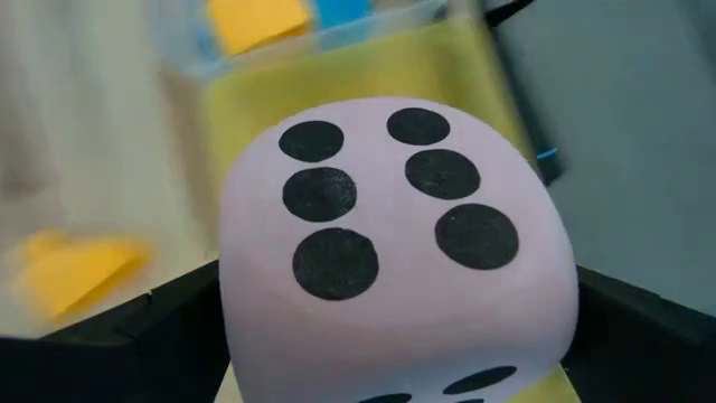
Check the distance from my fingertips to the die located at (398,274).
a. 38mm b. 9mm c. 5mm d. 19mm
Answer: a.
